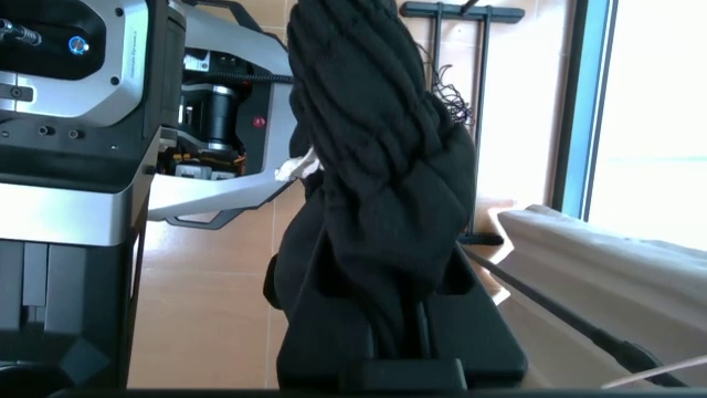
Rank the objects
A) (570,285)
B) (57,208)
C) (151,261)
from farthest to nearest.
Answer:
(151,261) → (570,285) → (57,208)

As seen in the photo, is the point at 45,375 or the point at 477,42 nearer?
the point at 45,375

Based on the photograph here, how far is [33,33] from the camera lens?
31.7 centimetres

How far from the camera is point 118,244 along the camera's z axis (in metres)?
0.333

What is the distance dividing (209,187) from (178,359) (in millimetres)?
699

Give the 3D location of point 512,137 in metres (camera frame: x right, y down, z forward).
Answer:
(0.542, -0.210, 1.205)

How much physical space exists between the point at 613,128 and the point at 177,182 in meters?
1.335

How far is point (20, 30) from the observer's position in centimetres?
30.5

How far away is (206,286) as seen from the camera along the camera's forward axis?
3.923ft

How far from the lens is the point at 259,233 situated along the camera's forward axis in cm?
119.5

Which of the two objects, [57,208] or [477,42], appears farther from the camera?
[477,42]

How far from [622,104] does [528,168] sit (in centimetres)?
34.8

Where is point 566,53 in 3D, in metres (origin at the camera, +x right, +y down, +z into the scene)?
(0.716, -0.489, 1.180)

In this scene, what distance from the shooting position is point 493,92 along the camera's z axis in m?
1.185

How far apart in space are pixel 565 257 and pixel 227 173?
2.971 feet

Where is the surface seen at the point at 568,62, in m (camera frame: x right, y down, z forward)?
(0.725, -0.461, 1.184)

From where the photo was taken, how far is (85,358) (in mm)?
332

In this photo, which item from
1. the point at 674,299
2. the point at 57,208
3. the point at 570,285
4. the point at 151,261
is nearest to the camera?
the point at 57,208

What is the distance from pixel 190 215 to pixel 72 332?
641 mm

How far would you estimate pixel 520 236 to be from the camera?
1037 mm

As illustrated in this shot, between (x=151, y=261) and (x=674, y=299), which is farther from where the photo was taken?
(x=151, y=261)

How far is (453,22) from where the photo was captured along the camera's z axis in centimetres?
115.3
